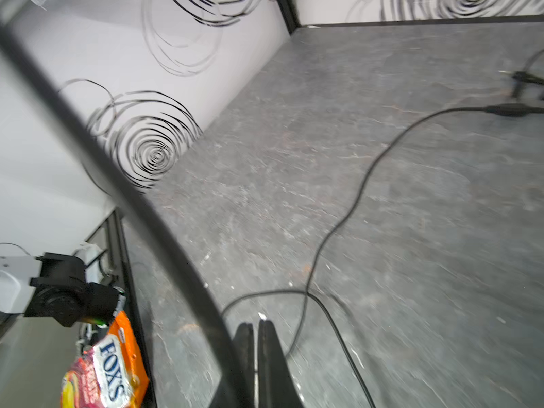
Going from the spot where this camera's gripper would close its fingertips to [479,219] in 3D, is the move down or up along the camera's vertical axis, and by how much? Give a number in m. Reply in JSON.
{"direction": "up", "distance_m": 0.035}

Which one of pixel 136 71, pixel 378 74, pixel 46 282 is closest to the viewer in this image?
pixel 46 282

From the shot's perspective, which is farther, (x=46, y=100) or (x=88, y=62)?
(x=88, y=62)

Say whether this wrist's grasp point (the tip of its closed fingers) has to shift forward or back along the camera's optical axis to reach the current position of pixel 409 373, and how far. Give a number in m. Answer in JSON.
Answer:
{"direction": "forward", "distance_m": 0.123}

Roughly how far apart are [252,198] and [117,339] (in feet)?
0.977

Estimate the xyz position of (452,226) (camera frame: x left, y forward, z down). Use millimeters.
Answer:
(-190, 258, 22)

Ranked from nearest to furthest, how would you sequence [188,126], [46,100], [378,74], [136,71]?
[46,100] → [378,74] → [136,71] → [188,126]

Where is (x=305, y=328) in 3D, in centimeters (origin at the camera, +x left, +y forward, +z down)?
(-3.8, 27.0, 13.6)

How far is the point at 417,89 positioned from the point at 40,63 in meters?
0.703

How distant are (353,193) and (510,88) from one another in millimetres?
216

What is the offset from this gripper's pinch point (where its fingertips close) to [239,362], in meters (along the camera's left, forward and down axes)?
(0.001, -0.025, -0.005)

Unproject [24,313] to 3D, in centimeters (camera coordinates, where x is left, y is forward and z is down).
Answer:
(36.4, 30.5, 15.0)

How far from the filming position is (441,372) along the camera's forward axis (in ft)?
0.687

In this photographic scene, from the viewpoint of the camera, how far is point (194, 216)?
0.458 meters

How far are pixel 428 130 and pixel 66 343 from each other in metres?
0.758

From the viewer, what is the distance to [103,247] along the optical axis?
22.07 inches

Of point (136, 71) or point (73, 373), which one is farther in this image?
point (136, 71)

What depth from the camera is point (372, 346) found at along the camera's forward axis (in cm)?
23.7

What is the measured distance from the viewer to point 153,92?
1.862 feet

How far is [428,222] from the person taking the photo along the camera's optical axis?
0.269 meters

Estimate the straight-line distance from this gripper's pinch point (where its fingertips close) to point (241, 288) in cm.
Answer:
24.9

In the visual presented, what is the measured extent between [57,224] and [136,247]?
0.912 feet

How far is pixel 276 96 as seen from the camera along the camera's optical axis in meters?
0.532

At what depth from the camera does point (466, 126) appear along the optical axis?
30.3 centimetres

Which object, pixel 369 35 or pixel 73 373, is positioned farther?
pixel 369 35

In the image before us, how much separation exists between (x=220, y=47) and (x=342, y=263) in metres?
0.614

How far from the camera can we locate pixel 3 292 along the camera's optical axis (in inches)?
11.16
